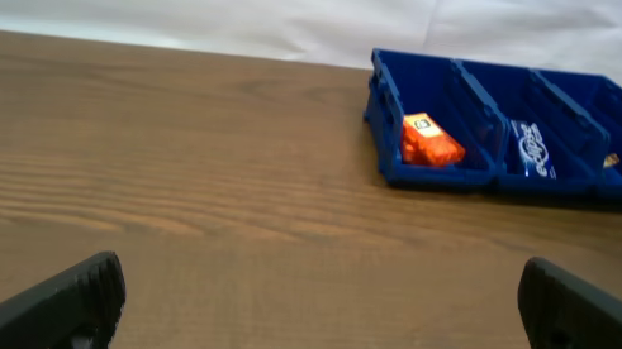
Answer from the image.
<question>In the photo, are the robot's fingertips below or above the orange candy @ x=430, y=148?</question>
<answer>below</answer>
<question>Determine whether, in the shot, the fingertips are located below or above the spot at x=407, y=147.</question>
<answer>below</answer>
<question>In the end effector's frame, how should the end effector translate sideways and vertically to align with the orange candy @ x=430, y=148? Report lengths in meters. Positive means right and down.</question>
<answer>[0.092, 0.114]</answer>
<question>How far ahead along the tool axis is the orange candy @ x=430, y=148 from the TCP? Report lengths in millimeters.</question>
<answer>273</answer>
